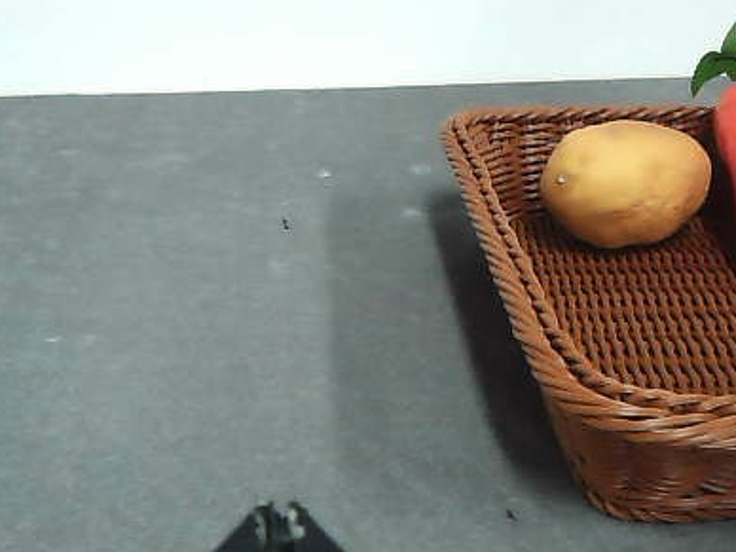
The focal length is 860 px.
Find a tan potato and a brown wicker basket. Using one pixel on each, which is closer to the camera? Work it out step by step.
Tan potato: at (625, 181), depth ≈ 40.4 cm
Brown wicker basket: at (704, 403), depth ≈ 24.4 cm
Compare the depths: 24.4 < 40.4
Closer: brown wicker basket
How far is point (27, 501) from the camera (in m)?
0.311
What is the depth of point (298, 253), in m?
0.476
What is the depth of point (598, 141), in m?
0.413
